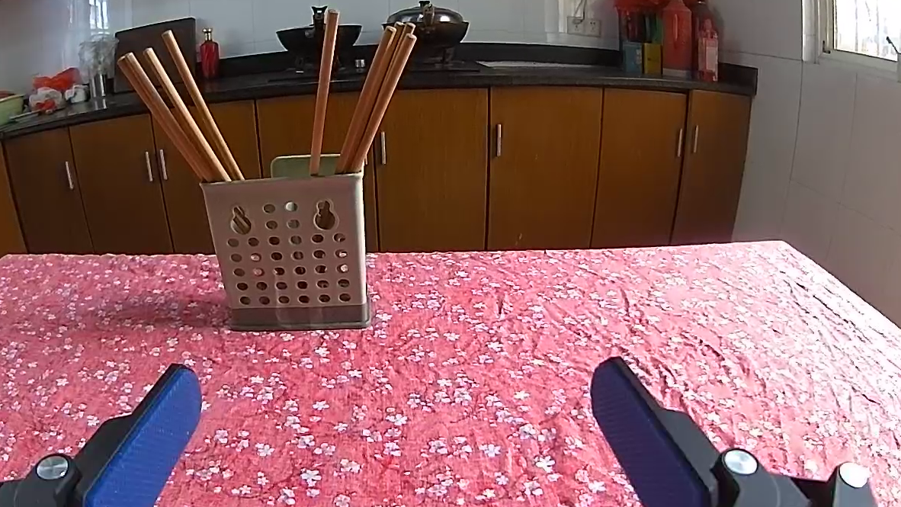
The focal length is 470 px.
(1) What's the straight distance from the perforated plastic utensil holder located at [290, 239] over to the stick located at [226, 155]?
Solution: Roughly 3.4 in
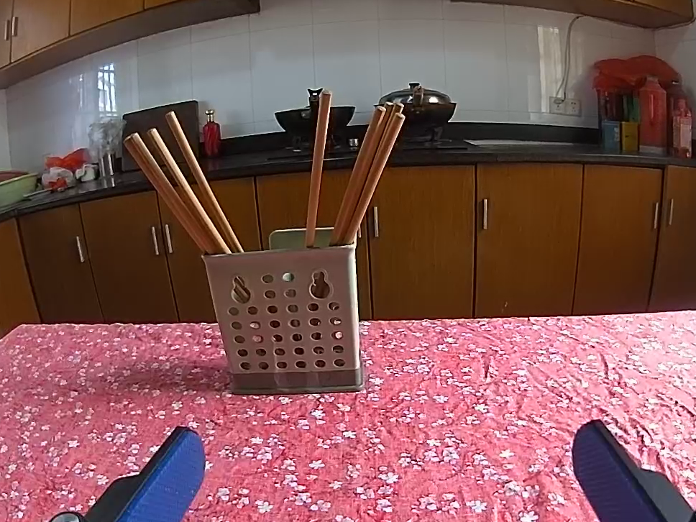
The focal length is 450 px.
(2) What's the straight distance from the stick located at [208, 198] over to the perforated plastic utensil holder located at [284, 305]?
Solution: Roughly 4.4 in
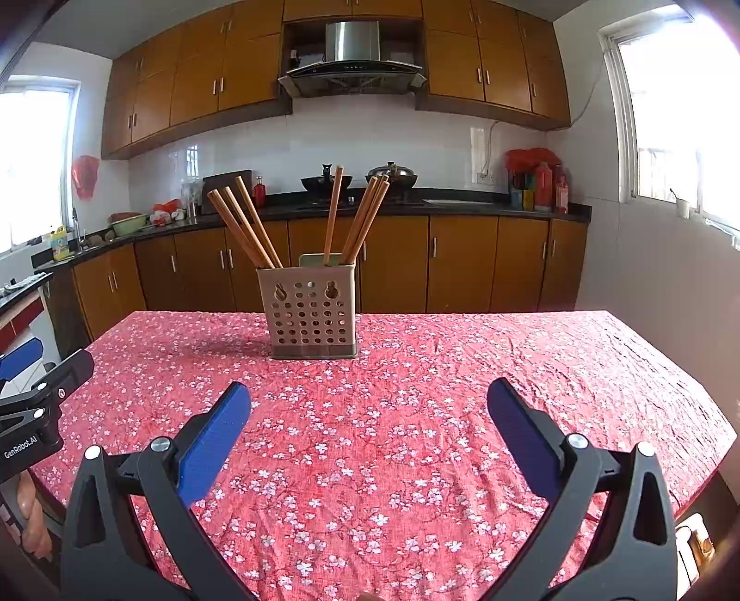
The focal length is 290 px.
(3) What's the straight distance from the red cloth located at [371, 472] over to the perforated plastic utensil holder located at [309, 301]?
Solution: Roughly 9.1 in
